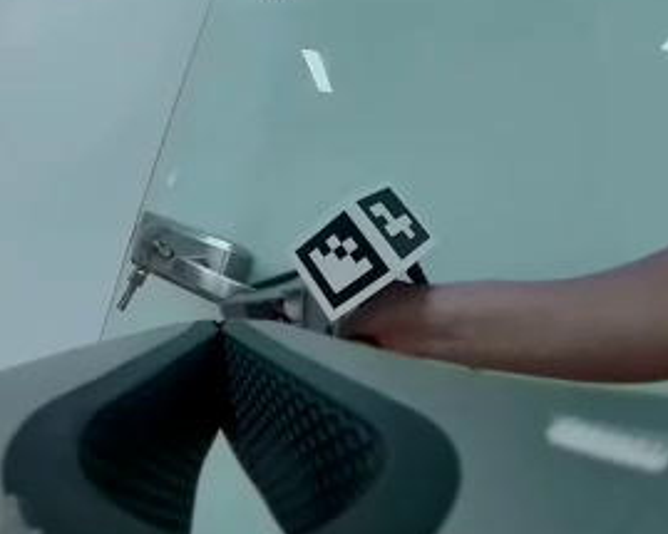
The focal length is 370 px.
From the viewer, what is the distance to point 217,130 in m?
0.467

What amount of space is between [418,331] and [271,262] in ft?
0.705

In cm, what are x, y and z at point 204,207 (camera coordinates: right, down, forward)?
(-16.6, -7.3, 47.4)

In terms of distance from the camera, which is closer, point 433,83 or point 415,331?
point 415,331

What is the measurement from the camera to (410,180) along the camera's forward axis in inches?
16.49

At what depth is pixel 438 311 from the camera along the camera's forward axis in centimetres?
28.9

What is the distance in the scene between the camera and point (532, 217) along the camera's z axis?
15.54 inches

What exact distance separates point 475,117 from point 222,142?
313 millimetres

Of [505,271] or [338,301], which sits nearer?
[338,301]

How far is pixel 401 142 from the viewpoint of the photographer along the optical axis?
41.8cm

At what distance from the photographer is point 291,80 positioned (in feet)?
1.445

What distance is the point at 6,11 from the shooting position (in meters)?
0.714

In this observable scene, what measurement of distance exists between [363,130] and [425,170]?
0.083 m

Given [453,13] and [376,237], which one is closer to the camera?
[376,237]

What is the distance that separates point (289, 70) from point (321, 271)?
0.298m

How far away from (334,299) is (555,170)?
27.8 cm

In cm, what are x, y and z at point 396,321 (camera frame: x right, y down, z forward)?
(4.5, 4.0, 29.9)

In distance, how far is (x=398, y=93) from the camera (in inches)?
16.32

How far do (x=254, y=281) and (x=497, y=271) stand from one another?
0.869ft

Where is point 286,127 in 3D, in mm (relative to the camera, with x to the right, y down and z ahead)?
(-53, -169, 445)

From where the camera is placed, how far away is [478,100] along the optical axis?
1.305ft
